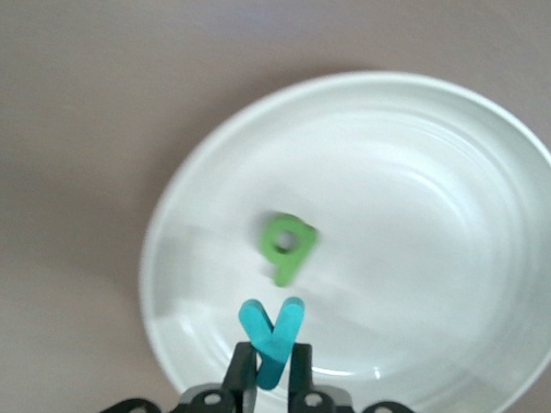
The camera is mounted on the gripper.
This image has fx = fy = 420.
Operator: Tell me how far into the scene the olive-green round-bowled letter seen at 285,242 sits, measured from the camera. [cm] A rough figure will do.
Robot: 20 centimetres
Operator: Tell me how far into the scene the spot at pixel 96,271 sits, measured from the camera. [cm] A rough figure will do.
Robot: 21 centimetres
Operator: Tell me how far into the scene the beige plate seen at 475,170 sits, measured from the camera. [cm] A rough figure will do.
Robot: 19 centimetres
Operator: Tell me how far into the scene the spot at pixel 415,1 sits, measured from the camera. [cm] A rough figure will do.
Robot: 17 centimetres
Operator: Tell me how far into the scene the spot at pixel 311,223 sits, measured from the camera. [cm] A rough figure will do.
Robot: 20 centimetres
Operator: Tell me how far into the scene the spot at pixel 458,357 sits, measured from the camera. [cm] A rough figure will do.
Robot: 22 centimetres
